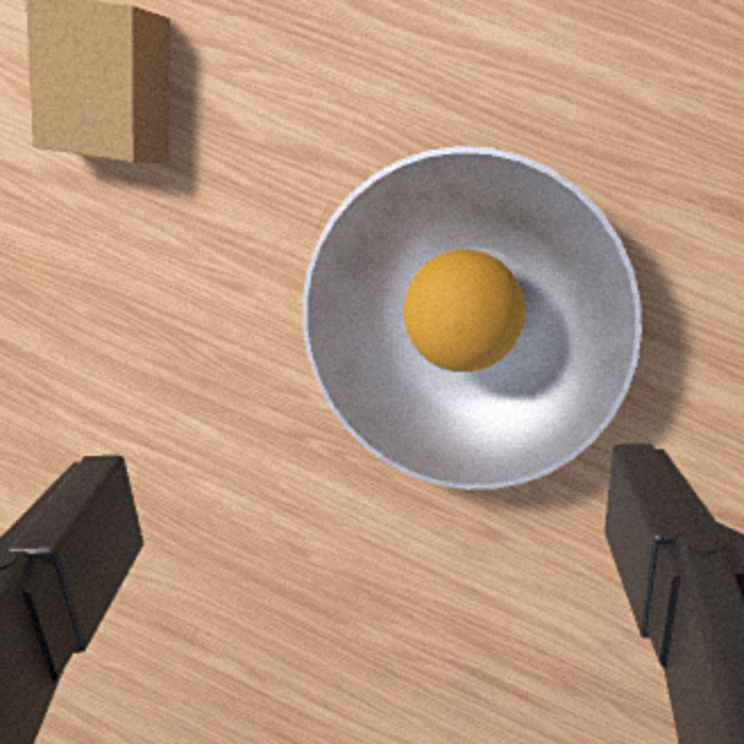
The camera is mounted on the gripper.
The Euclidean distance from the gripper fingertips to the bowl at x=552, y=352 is 31.0 centimetres.
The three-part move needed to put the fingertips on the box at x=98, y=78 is 17.1 centimetres left, 6.0 centimetres up and 34.1 centimetres forward.
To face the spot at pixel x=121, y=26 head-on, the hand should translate 15.4 centimetres left and 8.6 centimetres up.
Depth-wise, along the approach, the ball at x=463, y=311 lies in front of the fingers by 23.9 centimetres.
